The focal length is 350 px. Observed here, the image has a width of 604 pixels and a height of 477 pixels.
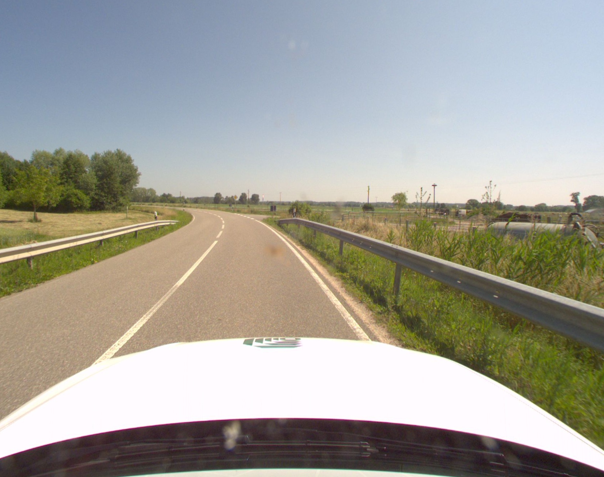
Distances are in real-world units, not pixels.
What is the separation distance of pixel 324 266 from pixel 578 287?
496 centimetres

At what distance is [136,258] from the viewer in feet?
34.3

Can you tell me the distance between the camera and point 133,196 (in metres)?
75.0

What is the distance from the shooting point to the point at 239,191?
54.8 metres

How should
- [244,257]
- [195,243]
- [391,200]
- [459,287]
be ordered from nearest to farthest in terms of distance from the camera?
[459,287] → [244,257] → [195,243] → [391,200]

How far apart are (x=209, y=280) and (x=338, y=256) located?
438 cm

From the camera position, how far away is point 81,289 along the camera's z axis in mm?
6603

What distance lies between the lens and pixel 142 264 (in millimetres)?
9293

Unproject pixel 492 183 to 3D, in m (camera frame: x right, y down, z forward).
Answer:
(9.27, -2.73, 18.25)

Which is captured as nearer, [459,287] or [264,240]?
[459,287]

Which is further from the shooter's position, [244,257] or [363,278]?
[244,257]

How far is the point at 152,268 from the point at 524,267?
7886mm

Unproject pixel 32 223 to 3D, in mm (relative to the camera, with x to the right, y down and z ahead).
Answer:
(-30540, -1633, 37118)

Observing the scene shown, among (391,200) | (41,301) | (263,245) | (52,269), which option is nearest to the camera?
(41,301)

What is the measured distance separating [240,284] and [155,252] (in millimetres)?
6307

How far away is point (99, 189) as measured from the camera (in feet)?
221

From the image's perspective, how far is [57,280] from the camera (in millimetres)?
7451

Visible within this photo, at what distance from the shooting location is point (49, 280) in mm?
7666

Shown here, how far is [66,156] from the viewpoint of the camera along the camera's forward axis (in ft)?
241

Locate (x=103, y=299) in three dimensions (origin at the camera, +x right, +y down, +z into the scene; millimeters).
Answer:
(-3406, 1032, 5854)

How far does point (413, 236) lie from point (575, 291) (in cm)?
564

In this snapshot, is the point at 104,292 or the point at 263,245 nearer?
the point at 104,292

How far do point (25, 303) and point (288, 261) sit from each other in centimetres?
575
